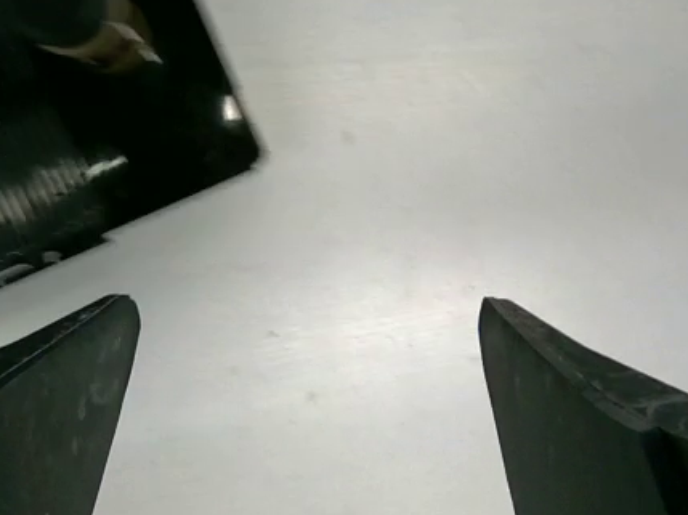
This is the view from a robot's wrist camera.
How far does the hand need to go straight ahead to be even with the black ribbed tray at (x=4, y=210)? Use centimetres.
10.9 centimetres
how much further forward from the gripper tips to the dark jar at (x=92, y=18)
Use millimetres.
115 millimetres
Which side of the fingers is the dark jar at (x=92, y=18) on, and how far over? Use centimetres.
7.7 centimetres to the left
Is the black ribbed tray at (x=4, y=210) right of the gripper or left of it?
left
